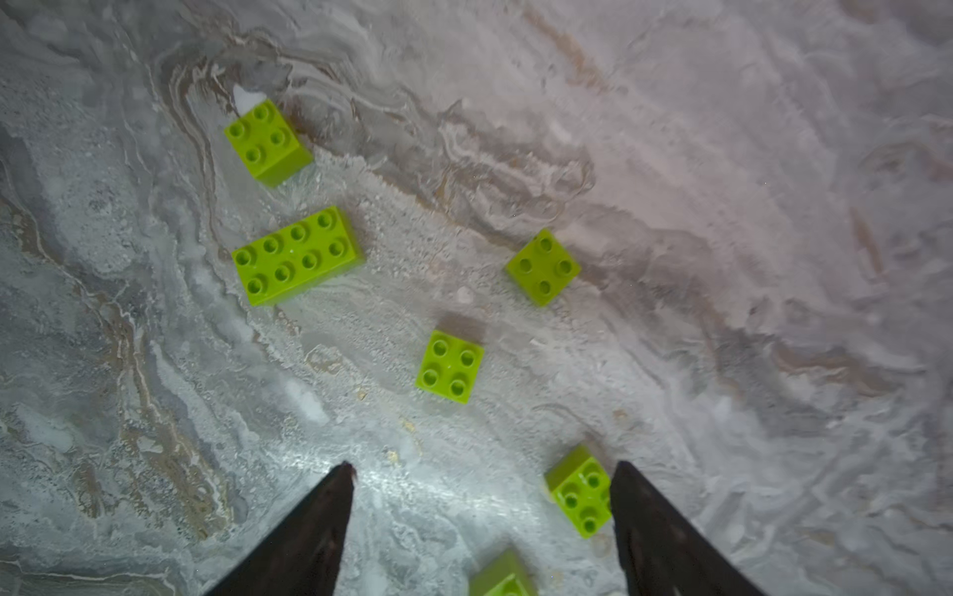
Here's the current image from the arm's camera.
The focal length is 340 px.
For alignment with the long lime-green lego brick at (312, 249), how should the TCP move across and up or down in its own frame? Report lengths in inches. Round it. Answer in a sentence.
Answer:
To center the long lime-green lego brick at (312, 249) on the tool axis, the gripper moves 4 inches to the left and 1 inch up.
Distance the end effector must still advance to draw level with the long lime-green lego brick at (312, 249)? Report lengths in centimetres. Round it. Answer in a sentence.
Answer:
Along the gripper's pointing direction, the long lime-green lego brick at (312, 249) lies ahead of the fingertips by 12 centimetres.
